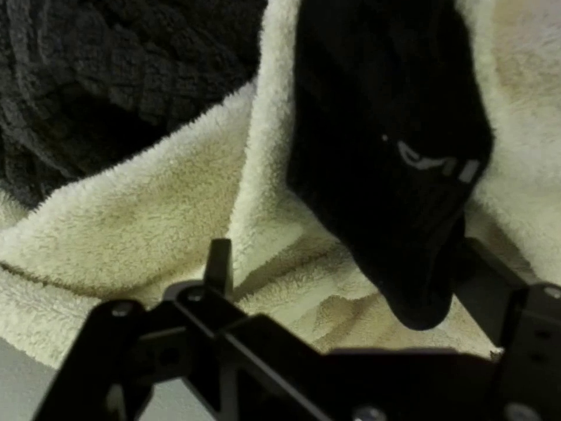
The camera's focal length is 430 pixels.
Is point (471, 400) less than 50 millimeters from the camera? no
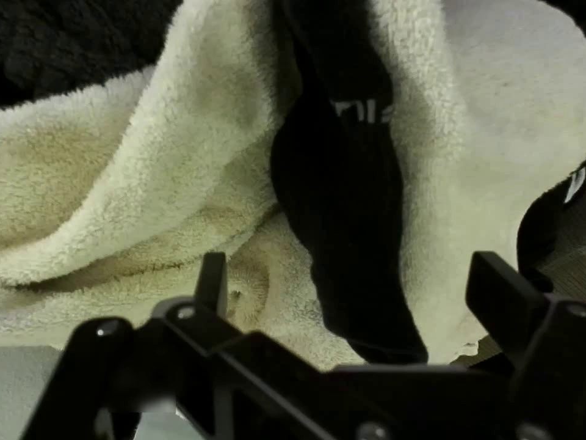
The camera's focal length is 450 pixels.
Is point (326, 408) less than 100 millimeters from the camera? yes
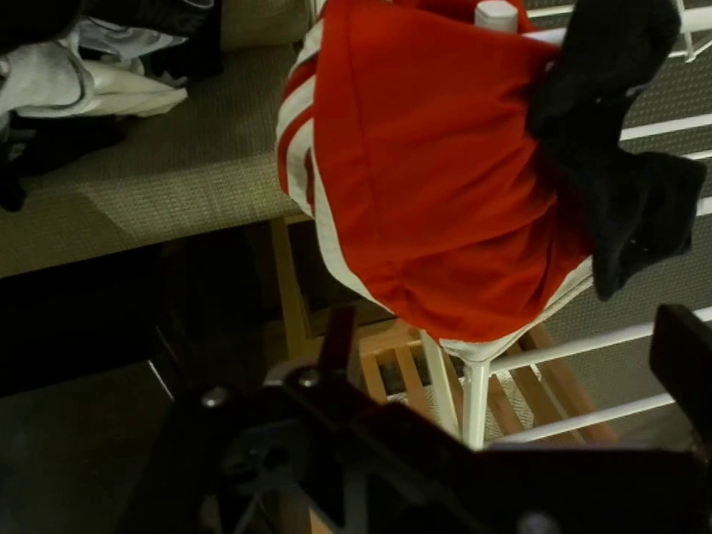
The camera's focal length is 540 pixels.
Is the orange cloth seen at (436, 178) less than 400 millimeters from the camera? yes
